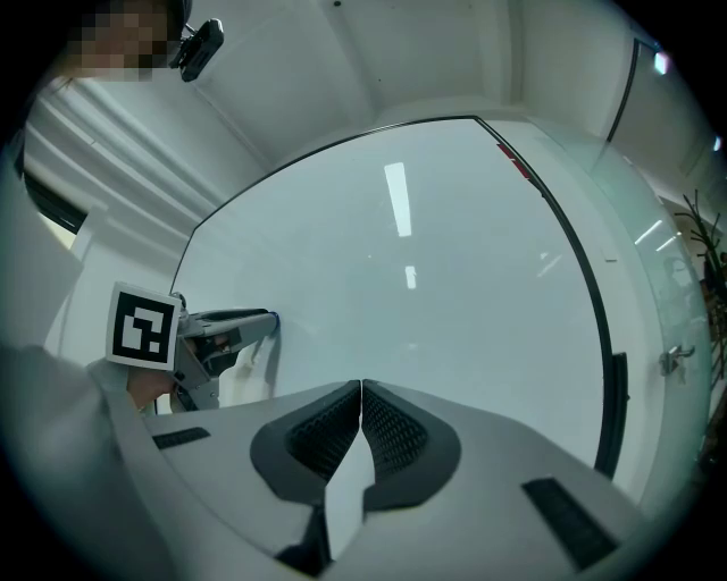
Measured from the camera, the spot at (452, 145) is 25.7 centimeters away.
The spot at (281, 339) lies at roughly 22.6 centimeters from the camera.
distance from the spot at (281, 339) to the spot at (411, 368) is roughly 17.8 centimeters
The spot at (262, 191) has a depth from the camera of 42.7 centimeters.
